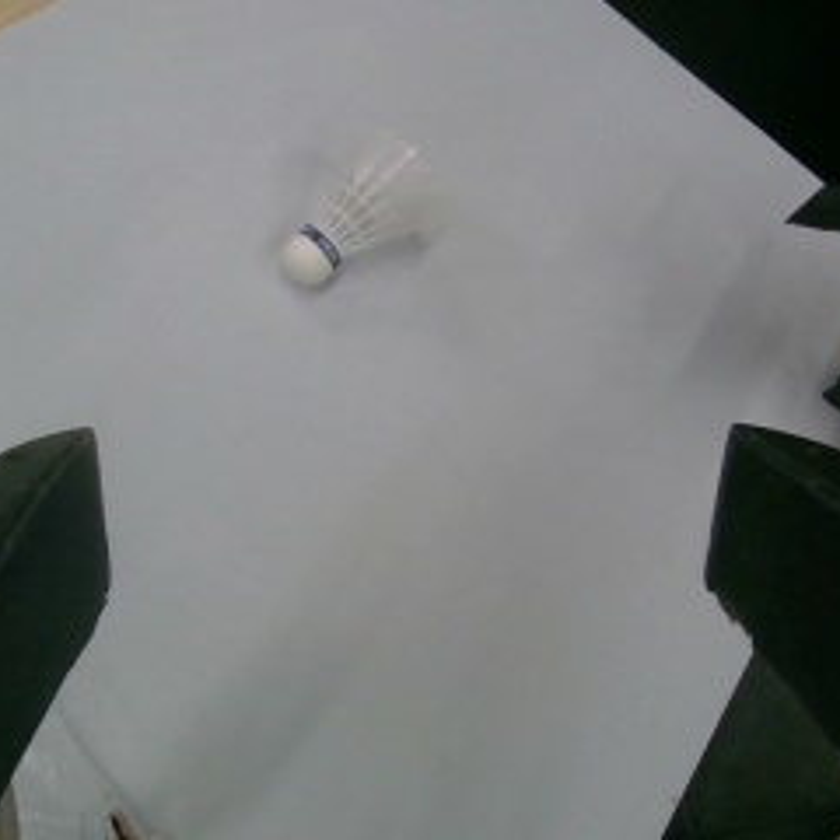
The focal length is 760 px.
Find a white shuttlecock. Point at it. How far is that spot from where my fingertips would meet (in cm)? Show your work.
Where the fingertips would meet: pixel (398, 470), depth ≈ 11.4 cm
White shuttlecock: pixel (372, 208), depth ≈ 36.4 cm
Ahead = object depth − fingertip depth = 36.4 − 11.4 = 25.0 cm
Right of the fingertips ≈ 0.9 cm
Down from the fingertips ≈ -10.9 cm
Distance = √(ahead² + right² + down²) = √(25.0² + 0.9² + (-10.9)²) = 27.3 cm
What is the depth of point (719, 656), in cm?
37.6
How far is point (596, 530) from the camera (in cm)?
38.1
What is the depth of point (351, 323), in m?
0.384
